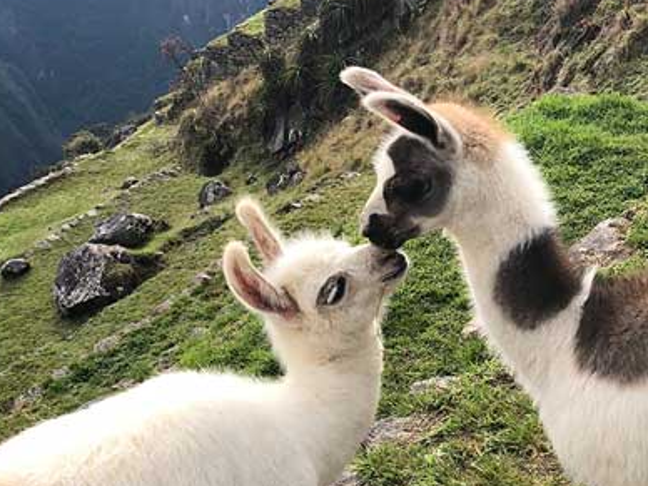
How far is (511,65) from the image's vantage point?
1754 centimetres

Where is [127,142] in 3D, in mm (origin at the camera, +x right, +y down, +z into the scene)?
(-10954, -5610, 42126)

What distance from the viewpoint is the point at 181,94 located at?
151 feet

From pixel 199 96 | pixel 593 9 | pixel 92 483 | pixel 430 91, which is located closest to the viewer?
pixel 92 483

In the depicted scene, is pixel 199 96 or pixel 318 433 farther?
pixel 199 96

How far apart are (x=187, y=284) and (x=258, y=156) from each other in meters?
14.5

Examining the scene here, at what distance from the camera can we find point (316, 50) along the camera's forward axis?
94.4 ft

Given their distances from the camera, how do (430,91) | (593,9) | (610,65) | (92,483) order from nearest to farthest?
(92,483), (610,65), (593,9), (430,91)

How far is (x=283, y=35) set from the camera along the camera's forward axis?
37657 mm

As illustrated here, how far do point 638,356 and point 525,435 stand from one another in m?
1.70

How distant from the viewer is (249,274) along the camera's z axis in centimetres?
324

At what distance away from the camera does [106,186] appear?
32381 millimetres

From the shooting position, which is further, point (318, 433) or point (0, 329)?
point (0, 329)

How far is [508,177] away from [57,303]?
1510 centimetres

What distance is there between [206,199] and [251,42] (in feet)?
63.1

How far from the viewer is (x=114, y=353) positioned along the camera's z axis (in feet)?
37.5

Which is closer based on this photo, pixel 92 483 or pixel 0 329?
pixel 92 483

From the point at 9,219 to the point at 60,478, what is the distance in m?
29.0

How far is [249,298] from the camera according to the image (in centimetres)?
329

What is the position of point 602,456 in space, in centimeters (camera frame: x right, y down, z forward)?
(104, 80, 279)

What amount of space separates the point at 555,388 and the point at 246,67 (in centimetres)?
3524

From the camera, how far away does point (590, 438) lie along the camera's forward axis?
2.81 m

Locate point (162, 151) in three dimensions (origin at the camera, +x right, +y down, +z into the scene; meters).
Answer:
(-7.61, -4.35, 35.60)
